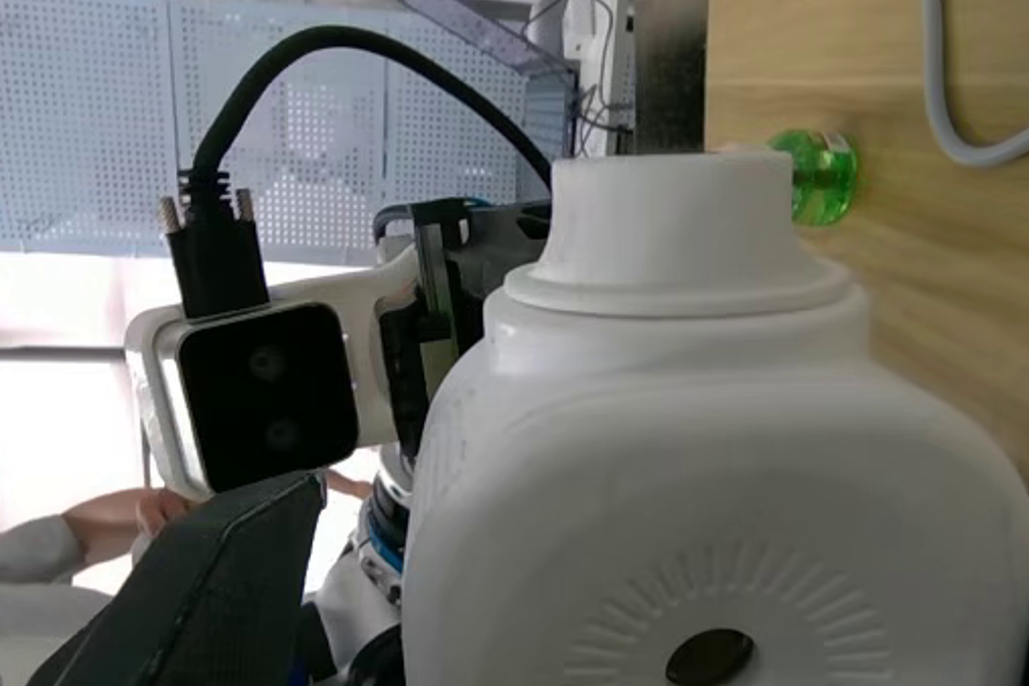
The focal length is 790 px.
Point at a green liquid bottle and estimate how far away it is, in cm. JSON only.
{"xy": [822, 155], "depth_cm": 35.2}
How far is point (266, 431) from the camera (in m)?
0.183
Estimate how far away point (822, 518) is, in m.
0.067
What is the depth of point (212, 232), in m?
0.178
